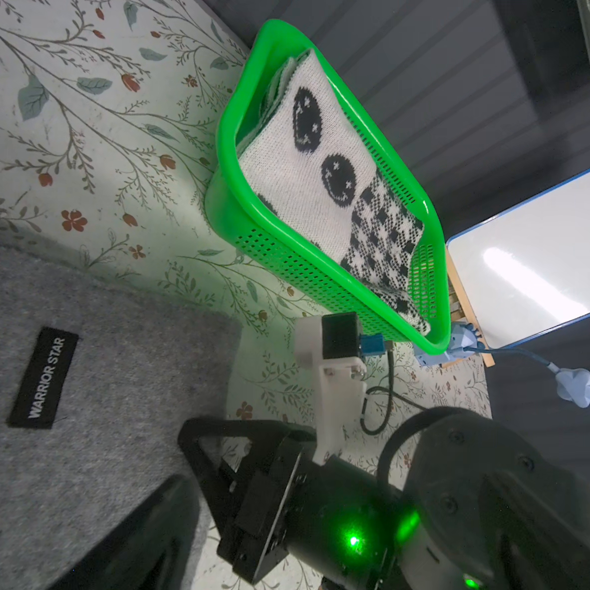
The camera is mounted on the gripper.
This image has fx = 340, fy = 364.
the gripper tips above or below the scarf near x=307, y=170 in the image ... Below
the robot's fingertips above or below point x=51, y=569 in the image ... Above
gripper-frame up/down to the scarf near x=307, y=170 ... 1.4 inches up
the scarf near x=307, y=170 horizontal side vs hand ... Left
